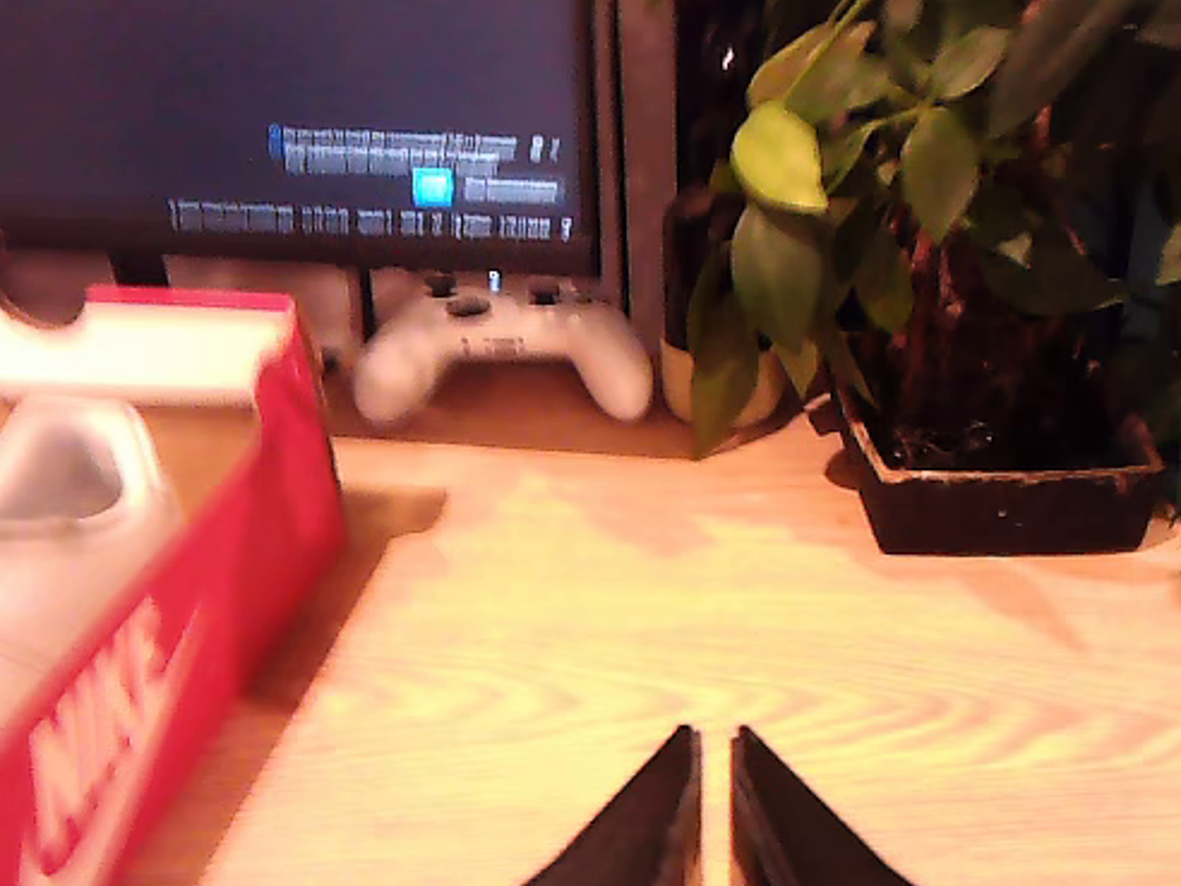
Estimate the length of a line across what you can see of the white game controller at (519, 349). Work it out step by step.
Physical span ≈ 14.8 cm
Edges: (360, 354), (640, 346)
Span in the image = √((640 − 360)² + (354 − 346)²) = 280 px
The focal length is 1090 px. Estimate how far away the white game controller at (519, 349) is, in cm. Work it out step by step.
Distance = focal length × physical span ÷ span in the image = 1090 × 14.8 ÷ 280 = 57.6 cm
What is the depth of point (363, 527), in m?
0.493
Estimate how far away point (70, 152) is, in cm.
45.6
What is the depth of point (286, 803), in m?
0.348
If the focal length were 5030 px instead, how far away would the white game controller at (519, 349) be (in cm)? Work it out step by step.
Distance = focal length × physical span ÷ span in the image = 5030 × 14.8 ÷ 280 = 265.9 cm
